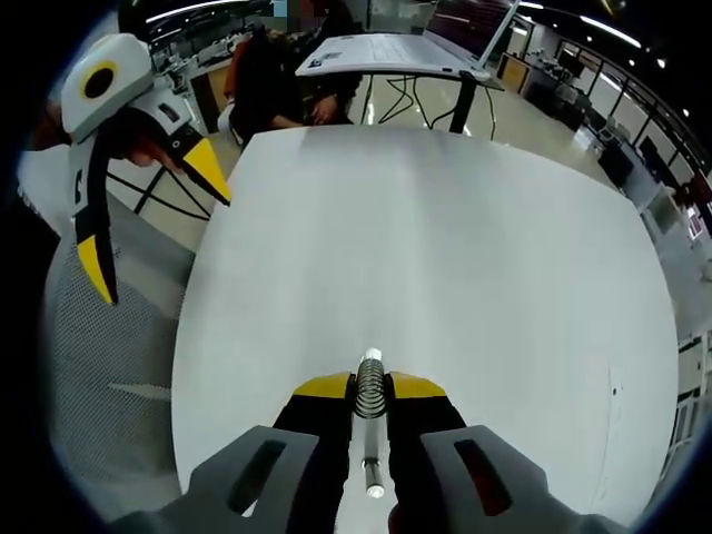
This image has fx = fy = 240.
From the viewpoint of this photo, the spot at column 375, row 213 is 27 cm away.
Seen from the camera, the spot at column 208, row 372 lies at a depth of 18 cm.
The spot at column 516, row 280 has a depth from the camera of 24 cm.
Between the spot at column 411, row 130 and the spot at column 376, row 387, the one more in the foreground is the spot at column 376, row 387.
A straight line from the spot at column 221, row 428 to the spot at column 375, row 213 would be 29 cm long.
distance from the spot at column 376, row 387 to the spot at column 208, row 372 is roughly 18 cm
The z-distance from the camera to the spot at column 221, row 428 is 16 cm.
